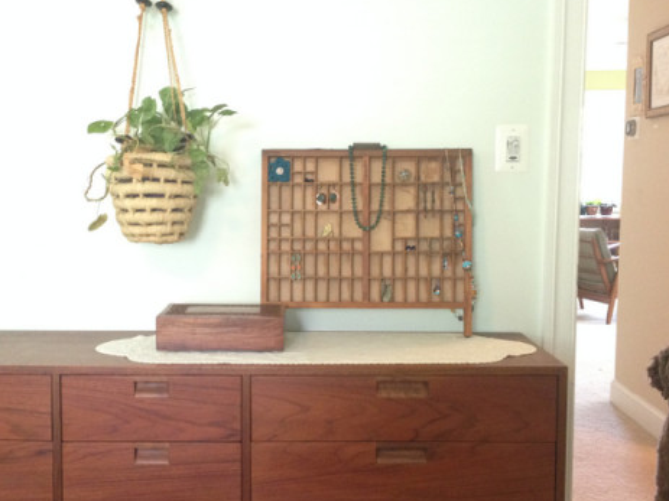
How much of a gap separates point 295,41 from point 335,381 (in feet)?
3.10

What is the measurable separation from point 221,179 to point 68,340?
58 centimetres

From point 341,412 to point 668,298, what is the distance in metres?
2.31

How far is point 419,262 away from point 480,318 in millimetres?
238

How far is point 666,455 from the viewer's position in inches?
94.0

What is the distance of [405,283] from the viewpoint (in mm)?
2268

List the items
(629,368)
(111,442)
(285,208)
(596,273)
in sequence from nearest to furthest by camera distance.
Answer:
1. (111,442)
2. (285,208)
3. (629,368)
4. (596,273)

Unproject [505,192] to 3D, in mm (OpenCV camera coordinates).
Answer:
(464, -157, 2301)

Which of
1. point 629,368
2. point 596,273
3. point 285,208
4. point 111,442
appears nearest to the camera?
point 111,442

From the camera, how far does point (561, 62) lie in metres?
2.23

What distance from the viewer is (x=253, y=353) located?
2004 mm

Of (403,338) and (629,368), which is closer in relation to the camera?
(403,338)

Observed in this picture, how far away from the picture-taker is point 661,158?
381cm

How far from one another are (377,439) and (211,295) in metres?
0.68

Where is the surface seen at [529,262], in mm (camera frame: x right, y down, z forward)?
(536, 32, 2316)

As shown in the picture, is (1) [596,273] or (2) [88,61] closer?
(2) [88,61]

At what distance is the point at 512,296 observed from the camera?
7.61ft

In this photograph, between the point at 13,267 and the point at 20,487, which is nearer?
the point at 20,487

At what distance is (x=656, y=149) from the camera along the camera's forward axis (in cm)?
385

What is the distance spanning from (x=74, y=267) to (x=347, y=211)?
2.53 feet

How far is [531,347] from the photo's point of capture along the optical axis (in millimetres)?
2107

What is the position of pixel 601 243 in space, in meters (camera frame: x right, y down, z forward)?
(2.03, -0.05, 6.43)

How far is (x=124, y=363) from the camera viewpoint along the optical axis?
191 cm
